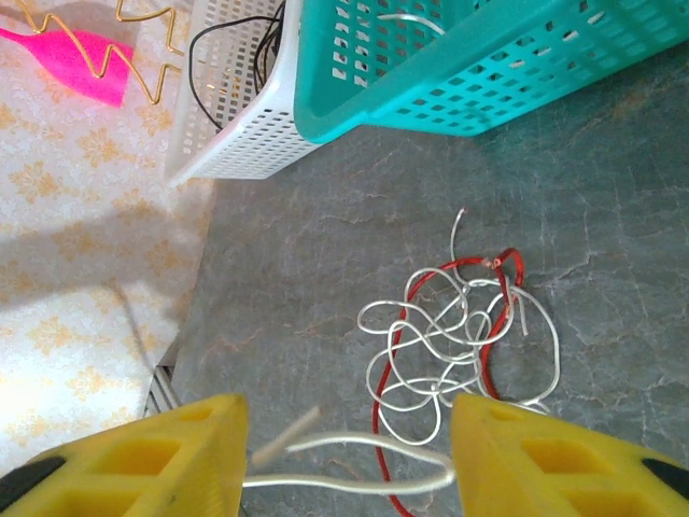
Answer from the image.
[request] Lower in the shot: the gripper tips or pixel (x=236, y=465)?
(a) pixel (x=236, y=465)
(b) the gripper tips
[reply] a
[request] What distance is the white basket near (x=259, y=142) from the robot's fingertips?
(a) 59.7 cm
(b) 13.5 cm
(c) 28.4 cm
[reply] c
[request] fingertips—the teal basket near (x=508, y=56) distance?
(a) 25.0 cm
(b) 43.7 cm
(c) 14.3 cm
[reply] c
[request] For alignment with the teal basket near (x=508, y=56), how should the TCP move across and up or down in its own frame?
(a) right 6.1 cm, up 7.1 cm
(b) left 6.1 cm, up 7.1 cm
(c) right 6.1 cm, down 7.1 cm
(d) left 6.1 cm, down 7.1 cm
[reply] a
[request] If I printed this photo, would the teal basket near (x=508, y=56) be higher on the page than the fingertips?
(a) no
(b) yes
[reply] b
